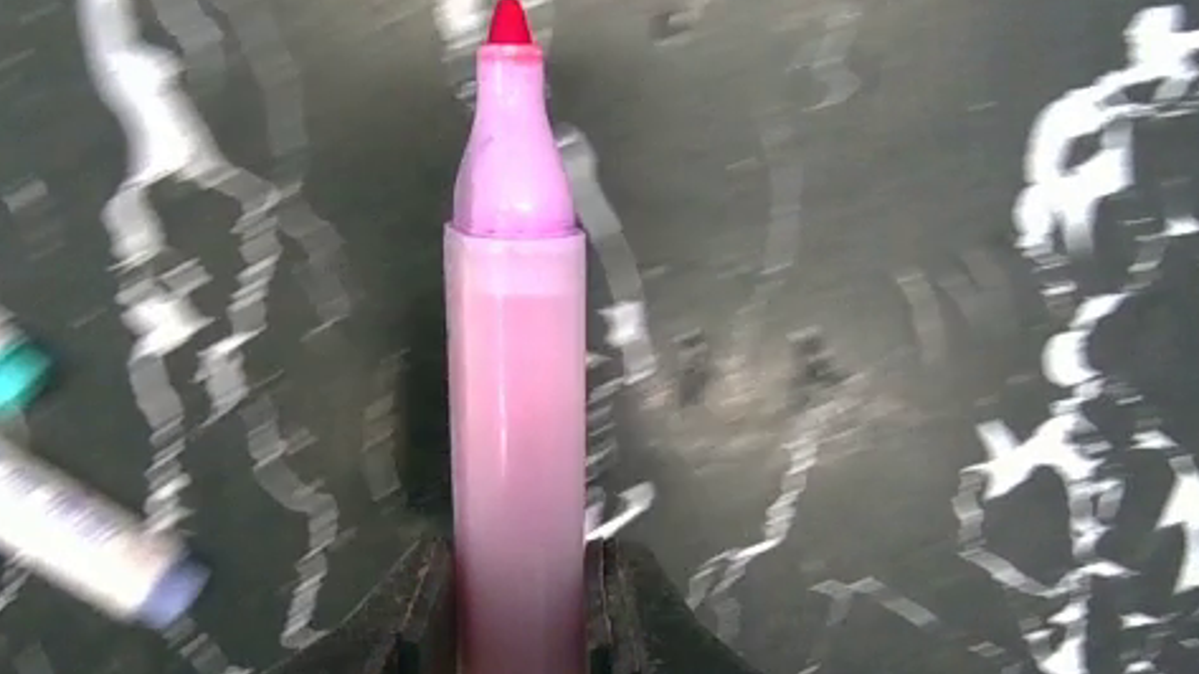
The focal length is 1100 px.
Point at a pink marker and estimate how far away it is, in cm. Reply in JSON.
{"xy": [513, 229], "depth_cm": 11.7}
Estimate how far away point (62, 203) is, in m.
0.18
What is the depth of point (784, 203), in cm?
18.2
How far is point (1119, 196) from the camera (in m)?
0.18
